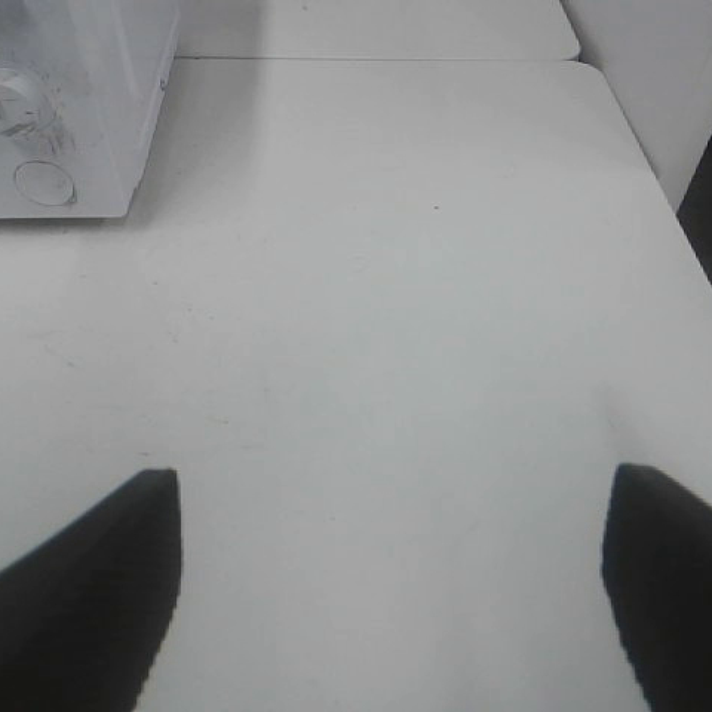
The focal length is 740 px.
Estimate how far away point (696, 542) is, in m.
0.092
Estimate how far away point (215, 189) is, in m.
0.562
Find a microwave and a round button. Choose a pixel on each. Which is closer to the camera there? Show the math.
Microwave: at (43, 89), depth ≈ 43.5 cm
Round button: at (43, 181), depth ≈ 48.3 cm
Comparison: 43.5 < 48.3
Closer to the camera: microwave
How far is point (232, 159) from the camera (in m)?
0.587
